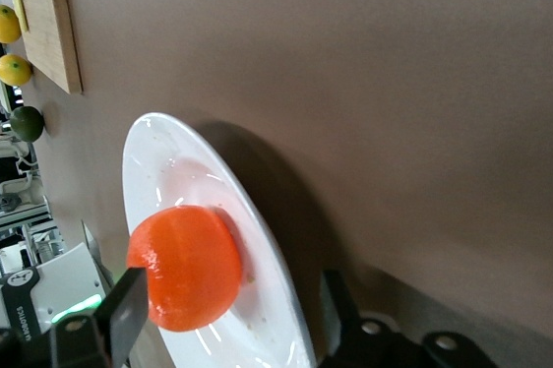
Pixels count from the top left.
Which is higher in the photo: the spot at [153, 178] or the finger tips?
The spot at [153, 178].
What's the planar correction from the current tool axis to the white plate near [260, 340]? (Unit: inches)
0.4 right / 2.6 down
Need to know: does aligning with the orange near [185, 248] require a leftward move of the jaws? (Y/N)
Y.
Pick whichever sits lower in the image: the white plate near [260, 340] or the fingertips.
The white plate near [260, 340].
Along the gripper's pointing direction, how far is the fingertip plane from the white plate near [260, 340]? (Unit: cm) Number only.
5.8
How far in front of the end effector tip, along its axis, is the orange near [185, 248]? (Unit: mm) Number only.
43
